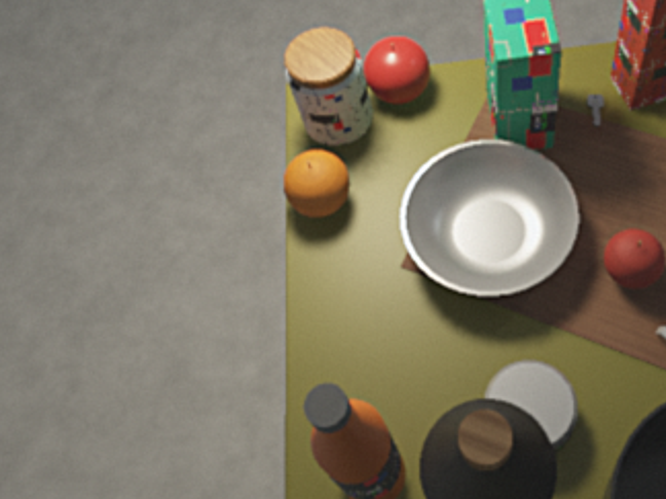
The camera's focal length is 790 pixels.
### the depth at the point at x=479, y=167?
A. 0.446 meters
B. 0.852 meters
C. 1.626 meters
D. 3.104 meters
B

### the depth at the point at x=432, y=337?
A. 0.498 meters
B. 0.193 meters
C. 0.310 meters
D. 0.798 meters
D

### the depth at the point at x=588, y=35?
A. 1.803 meters
B. 3.770 meters
C. 16.482 meters
D. 7.883 meters
A

### the depth at the point at x=350, y=485?
A. 0.643 meters
B. 1.388 meters
A

### the depth at the point at x=202, y=202?
A. 2.873 meters
B. 1.114 meters
C. 1.789 meters
D. 0.694 meters
C

### the depth at the point at x=568, y=142?
A. 1.320 meters
B. 0.375 meters
C. 0.867 meters
D. 0.570 meters
C

### What's the z-distance of the point at x=229, y=337 from the camera?
A. 14.435 meters
B. 3.371 meters
C. 1.629 meters
D. 6.976 meters
C

